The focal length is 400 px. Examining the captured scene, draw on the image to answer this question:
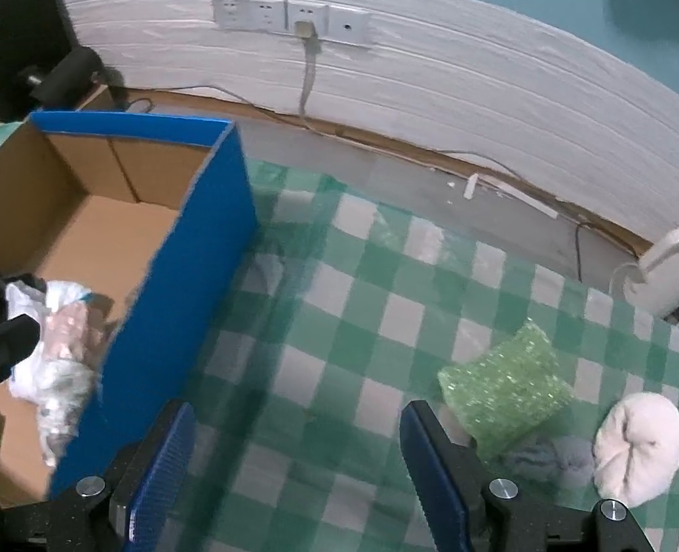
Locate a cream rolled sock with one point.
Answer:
[638,446]

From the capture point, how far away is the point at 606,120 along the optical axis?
2.045 feet

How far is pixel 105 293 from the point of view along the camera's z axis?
0.975 feet

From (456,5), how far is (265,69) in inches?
17.74

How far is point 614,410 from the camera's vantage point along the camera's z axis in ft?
0.84

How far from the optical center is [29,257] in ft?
1.02

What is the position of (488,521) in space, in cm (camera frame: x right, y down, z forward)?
(3.2, 4.9, 6.8)

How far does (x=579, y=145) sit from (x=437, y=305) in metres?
0.65

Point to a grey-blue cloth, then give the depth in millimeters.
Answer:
(550,459), 241 millimeters

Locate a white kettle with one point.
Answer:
(674, 269)

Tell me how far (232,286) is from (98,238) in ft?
0.49

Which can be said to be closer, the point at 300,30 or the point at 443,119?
the point at 300,30

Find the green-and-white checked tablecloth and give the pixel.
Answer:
(314, 538)

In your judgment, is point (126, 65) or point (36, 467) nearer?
point (36, 467)

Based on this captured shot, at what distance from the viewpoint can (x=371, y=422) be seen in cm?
26.2

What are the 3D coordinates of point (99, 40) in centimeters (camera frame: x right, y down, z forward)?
(-62.8, -66.7, 82.6)

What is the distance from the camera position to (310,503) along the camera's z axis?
0.23 metres

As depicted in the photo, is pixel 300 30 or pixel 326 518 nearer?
pixel 326 518

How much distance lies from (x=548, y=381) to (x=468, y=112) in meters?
0.64

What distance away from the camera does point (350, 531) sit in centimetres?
22.5

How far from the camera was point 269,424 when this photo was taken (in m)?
0.24
